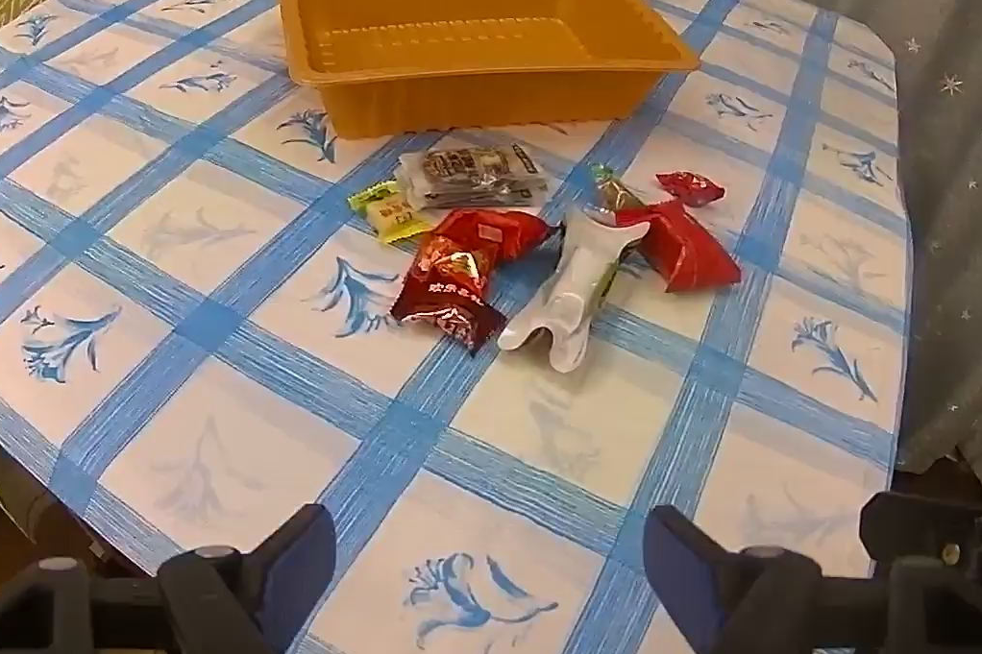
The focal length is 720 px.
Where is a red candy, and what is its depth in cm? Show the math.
Pixel: (682, 184)
Edges: (661, 173), (714, 200)
Size in the image = √((714 - 661)² + (200 - 173)²) = 59 px
Actual size ≈ 3.9 cm
Distance from the camera = focal length · actual size / size in the image = 720 · 3.9 / 59 = 47.6 cm
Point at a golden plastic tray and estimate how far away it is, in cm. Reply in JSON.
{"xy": [474, 33], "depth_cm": 56.8}
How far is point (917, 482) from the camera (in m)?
1.218
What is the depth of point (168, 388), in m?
0.319
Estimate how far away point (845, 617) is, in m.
0.086
